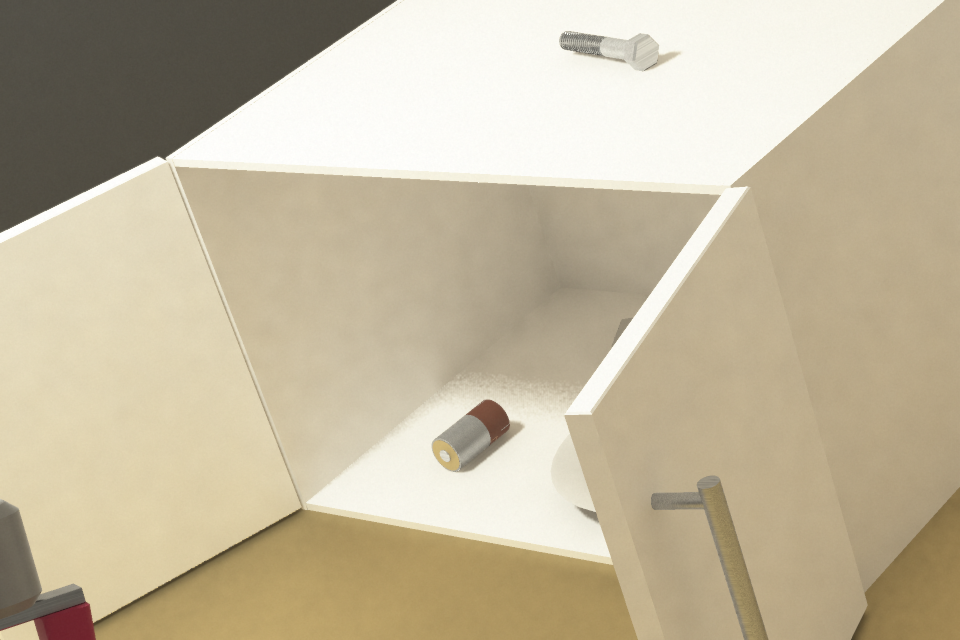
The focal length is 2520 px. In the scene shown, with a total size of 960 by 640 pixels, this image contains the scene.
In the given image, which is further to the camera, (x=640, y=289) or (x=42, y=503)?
(x=640, y=289)

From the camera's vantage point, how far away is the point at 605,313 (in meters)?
1.794

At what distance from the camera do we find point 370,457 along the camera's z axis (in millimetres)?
1707

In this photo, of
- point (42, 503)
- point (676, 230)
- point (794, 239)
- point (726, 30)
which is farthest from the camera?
point (676, 230)

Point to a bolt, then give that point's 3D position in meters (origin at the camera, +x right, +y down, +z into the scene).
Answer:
(626, 50), at (0.085, -0.156, 1.456)

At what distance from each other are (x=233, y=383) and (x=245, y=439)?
4.0 cm

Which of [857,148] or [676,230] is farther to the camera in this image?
[676,230]

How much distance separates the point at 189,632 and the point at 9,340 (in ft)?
0.707

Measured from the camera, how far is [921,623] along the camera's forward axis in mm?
1357

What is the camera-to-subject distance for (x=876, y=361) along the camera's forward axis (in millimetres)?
1391

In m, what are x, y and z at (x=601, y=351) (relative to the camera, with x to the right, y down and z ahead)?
(0.084, 0.022, 1.743)

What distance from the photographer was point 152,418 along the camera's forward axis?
5.282 ft

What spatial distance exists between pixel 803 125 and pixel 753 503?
0.207 meters

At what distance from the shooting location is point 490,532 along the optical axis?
1.570 meters

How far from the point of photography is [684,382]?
1195 mm

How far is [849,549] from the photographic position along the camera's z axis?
53.68 inches

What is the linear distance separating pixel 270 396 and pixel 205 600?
0.458 ft

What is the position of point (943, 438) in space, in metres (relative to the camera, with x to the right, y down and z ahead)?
(0.267, 0.068, 1.448)
